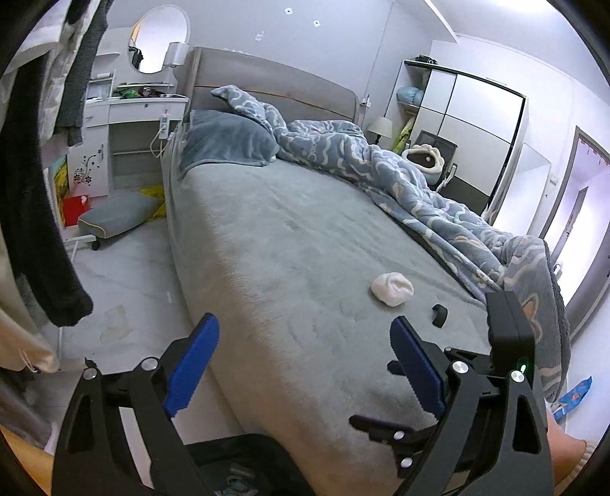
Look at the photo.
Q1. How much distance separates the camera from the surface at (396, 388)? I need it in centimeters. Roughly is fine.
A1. 23

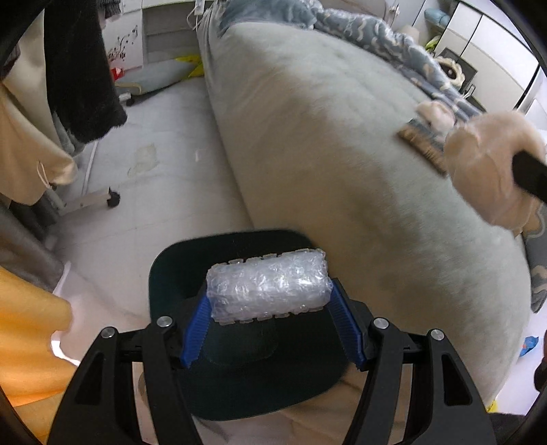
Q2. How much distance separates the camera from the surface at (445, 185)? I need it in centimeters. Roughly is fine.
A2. 16

